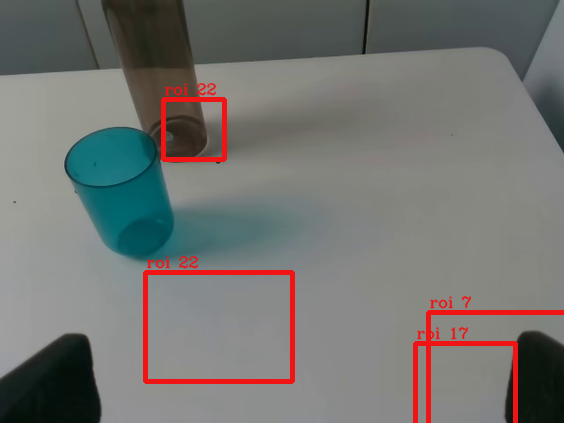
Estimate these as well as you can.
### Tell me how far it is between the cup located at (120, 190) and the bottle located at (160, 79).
About 11.9 cm, straight-line.

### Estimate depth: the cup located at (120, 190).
38.4 cm.

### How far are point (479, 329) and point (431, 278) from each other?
About 5.4 cm, straight-line.

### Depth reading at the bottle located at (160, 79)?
I'd estimate 45.3 cm.

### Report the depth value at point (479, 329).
40.9 cm or so.

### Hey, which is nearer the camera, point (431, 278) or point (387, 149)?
That would be point (431, 278).

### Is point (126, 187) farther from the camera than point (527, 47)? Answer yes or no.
no

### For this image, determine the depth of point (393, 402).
The depth is 37.3 cm.

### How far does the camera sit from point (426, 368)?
Close to 38.9 cm.

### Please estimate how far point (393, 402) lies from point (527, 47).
roughly 59.1 cm

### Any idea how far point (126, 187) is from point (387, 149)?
Close to 26.8 cm.

